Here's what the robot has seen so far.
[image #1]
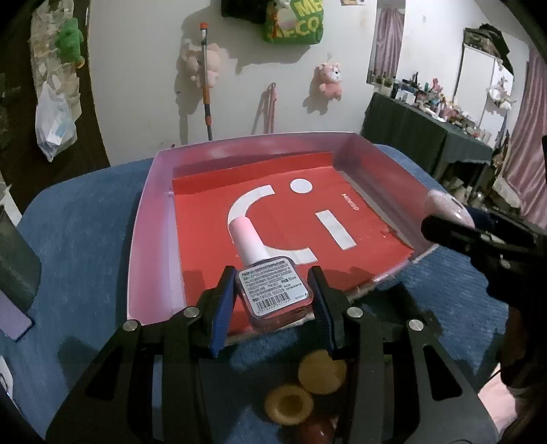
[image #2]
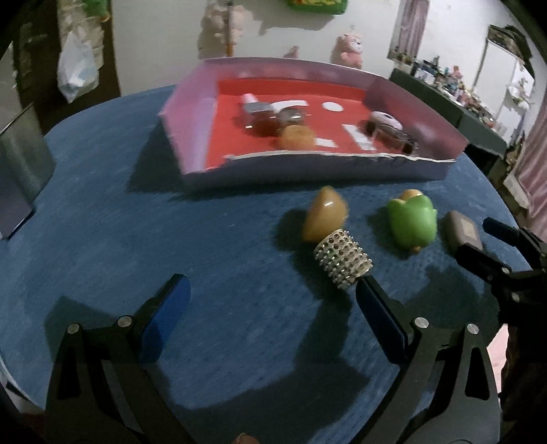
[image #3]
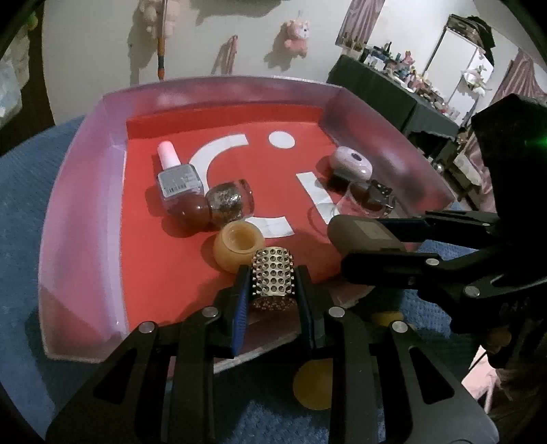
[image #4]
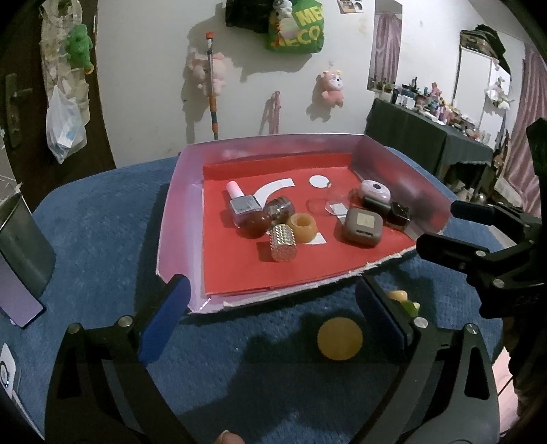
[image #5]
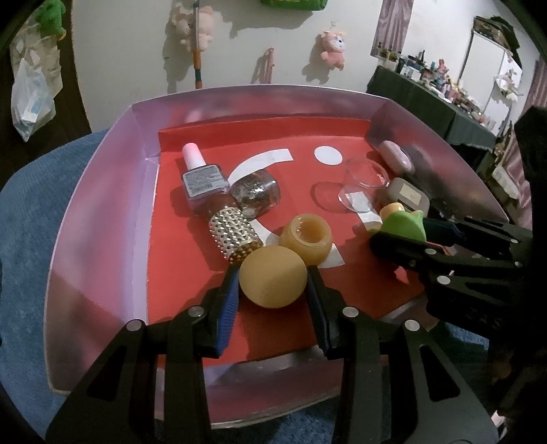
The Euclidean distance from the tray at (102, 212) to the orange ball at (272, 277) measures 109mm.
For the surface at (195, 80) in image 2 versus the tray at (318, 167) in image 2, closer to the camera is the tray at (318, 167) in image 2.
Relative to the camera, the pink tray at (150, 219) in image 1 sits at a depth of 177mm.
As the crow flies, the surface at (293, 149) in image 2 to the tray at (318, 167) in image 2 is 50mm.
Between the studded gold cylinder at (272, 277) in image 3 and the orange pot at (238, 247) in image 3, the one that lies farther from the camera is the orange pot.
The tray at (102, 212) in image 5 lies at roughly 98mm from the camera.
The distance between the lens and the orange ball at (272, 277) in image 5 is 110mm.
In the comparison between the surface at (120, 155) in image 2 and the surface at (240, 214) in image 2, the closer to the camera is the surface at (240, 214) in image 2.
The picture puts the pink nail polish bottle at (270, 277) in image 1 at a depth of 107mm.
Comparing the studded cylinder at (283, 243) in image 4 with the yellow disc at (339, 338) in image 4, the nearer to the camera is the yellow disc.
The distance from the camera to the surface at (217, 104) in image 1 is 1048mm.
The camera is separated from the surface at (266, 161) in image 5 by 204mm.
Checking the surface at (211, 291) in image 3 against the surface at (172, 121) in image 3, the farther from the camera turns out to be the surface at (172, 121) in image 3.
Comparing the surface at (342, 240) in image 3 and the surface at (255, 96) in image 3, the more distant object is the surface at (255, 96) in image 3.
